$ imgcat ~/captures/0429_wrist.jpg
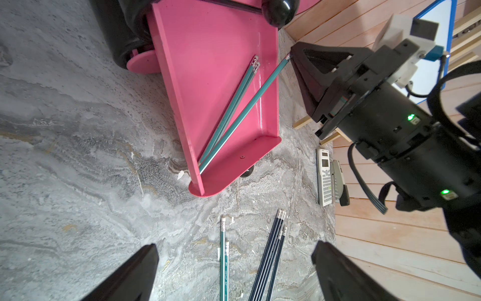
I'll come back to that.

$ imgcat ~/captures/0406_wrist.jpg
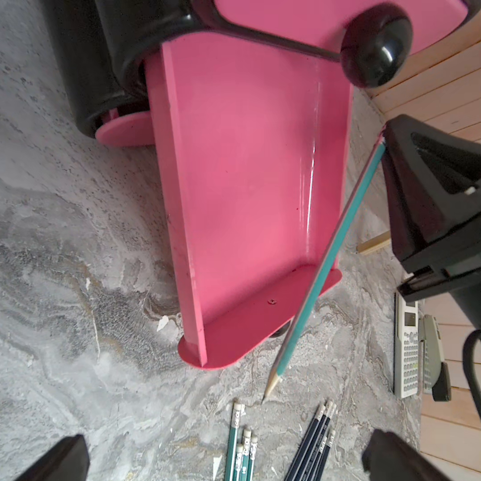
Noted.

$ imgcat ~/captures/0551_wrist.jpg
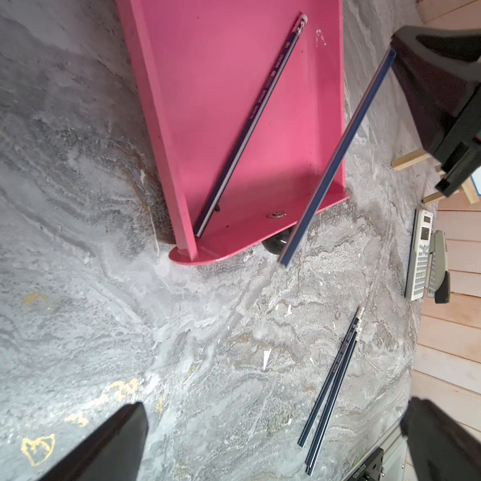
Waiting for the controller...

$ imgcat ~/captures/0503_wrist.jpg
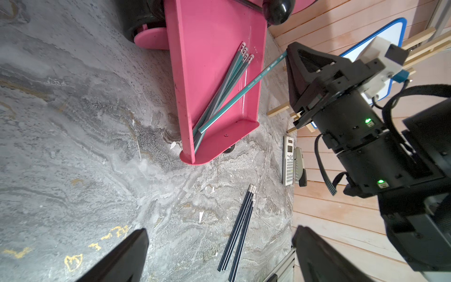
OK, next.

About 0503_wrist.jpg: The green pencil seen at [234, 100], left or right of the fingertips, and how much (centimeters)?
right 1.8 cm

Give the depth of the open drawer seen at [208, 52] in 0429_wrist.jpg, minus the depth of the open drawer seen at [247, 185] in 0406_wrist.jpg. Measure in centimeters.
-3.1 cm

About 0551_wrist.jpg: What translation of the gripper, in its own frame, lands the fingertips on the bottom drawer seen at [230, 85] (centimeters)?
left 3.1 cm, up 9.8 cm, forward 15.4 cm

